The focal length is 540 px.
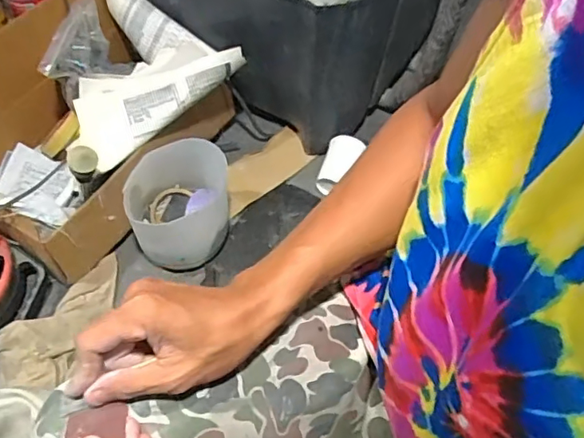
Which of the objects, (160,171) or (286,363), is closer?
(286,363)

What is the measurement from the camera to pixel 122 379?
13.71 inches

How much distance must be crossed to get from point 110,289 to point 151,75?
368 millimetres

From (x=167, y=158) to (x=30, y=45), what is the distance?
0.31 metres

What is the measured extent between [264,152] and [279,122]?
8.6 centimetres

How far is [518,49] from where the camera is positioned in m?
0.26

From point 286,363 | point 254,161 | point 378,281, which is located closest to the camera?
point 286,363

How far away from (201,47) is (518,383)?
85.6cm

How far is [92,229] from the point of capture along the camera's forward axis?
2.690 feet

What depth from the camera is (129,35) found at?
0.96 m

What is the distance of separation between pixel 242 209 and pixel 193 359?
629 millimetres

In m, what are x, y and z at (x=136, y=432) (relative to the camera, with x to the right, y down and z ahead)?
(-0.109, 0.150, 0.351)

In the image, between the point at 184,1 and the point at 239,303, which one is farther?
the point at 184,1

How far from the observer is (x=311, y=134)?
0.98 meters

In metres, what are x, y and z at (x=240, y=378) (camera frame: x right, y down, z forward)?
(-0.040, 0.121, 0.393)

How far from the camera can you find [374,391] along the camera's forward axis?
43.1cm

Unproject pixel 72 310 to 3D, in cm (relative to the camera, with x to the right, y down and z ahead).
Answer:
(-34.8, 14.4, 79.2)

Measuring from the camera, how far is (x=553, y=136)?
0.25 meters

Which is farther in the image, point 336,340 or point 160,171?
point 160,171

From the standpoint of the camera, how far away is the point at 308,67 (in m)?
0.83

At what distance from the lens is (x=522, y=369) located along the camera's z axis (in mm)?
239

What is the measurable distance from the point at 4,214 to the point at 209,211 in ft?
0.99

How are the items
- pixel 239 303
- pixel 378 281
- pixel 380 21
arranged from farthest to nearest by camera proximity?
pixel 380 21, pixel 378 281, pixel 239 303
